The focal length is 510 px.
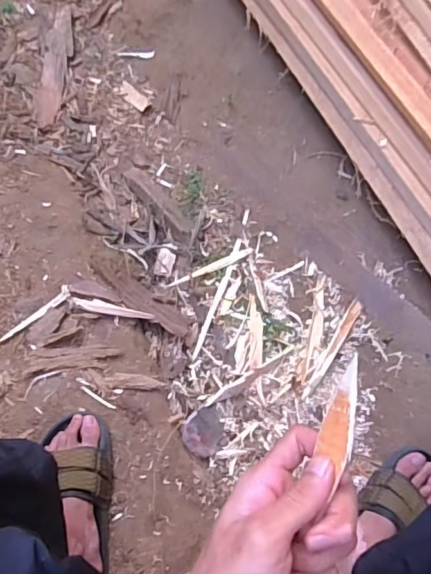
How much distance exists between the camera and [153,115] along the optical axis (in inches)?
40.64

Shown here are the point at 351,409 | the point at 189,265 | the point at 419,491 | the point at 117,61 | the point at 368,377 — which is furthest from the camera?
the point at 117,61

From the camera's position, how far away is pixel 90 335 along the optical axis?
77.4 centimetres

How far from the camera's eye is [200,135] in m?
1.01

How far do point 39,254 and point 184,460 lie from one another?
40.7 cm

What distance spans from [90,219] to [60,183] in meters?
0.09

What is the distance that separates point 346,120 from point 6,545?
2.366 ft

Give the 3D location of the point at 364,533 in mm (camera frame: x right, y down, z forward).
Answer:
(205, 342, 680)

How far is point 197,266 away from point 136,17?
0.54 meters

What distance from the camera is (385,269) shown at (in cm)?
84.2

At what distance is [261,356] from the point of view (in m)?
0.86

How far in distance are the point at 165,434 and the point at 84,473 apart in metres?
0.15

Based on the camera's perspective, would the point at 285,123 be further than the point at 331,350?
Yes

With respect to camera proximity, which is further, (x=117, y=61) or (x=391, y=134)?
(x=117, y=61)

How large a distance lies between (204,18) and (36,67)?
13.25 inches

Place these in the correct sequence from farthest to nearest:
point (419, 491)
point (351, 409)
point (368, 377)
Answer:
point (368, 377) → point (419, 491) → point (351, 409)

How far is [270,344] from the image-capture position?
873 mm

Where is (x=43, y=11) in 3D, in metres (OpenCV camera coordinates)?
(-0.355, -0.555, 1.105)

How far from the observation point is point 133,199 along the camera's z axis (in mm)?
965

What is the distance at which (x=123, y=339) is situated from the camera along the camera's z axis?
31.06 inches

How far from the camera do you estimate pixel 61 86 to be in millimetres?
1026

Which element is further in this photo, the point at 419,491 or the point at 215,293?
the point at 215,293

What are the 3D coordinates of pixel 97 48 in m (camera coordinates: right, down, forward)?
(-0.240, -0.469, 1.078)
